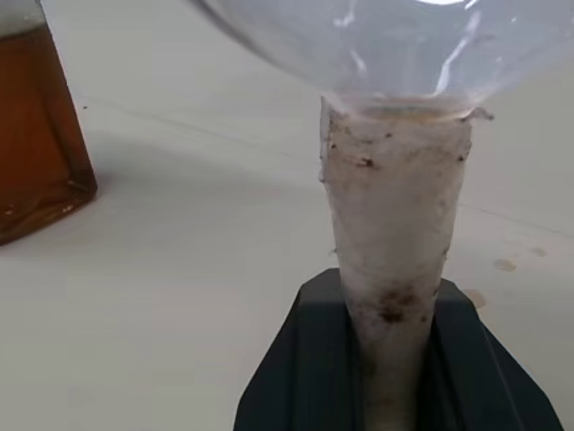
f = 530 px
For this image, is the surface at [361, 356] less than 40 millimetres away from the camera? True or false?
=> False
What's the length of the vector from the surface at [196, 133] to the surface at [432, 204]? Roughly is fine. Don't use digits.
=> Two hundred sixteen millimetres
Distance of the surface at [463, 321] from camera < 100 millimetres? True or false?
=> True
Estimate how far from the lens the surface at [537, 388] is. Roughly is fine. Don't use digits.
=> Sixty-three millimetres
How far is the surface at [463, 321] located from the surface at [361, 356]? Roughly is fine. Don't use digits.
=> Sixteen millimetres
